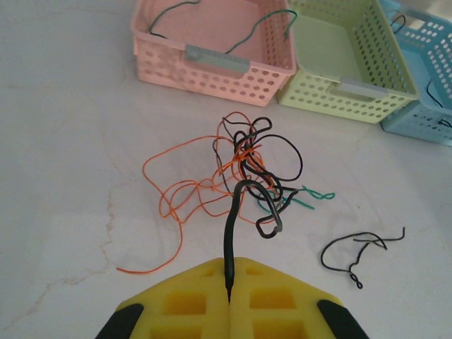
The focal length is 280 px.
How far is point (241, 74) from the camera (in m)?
0.35
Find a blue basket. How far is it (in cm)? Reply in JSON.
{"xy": [426, 46], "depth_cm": 63.1}
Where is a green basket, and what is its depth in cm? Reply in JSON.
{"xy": [337, 49], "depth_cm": 55.8}
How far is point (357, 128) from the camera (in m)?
0.47
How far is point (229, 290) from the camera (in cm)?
7.7
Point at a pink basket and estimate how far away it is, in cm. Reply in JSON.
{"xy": [188, 60], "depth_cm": 33.6}
